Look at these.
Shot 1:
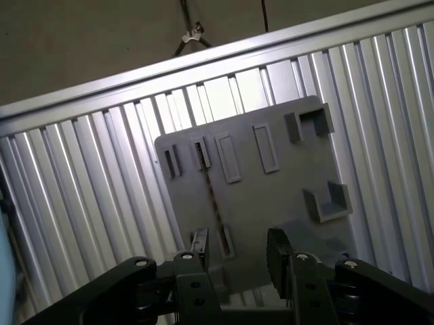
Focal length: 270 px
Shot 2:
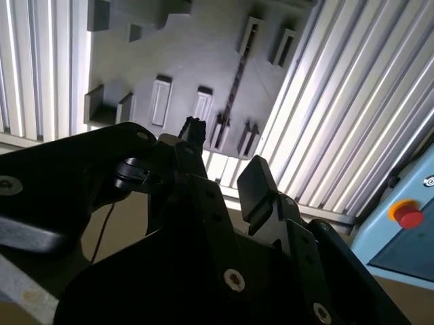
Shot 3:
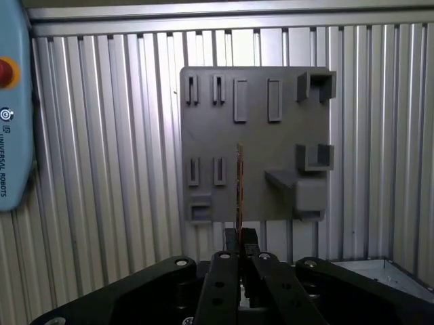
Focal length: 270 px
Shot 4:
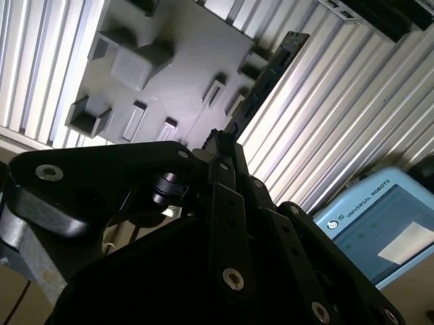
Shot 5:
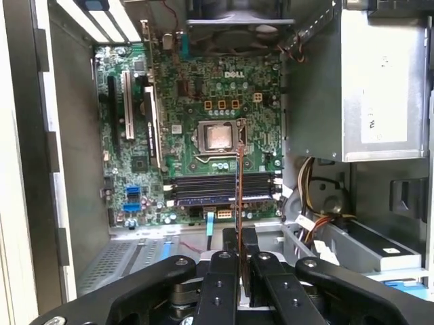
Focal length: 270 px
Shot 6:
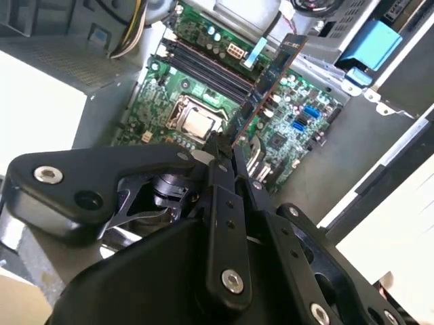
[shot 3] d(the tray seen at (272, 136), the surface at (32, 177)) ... 0.340 m.
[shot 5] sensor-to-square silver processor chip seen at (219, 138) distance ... 0.364 m.
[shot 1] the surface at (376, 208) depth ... 0.339 m.
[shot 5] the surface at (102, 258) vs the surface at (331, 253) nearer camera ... The surface at (331, 253).
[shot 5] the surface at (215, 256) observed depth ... 0.120 m.
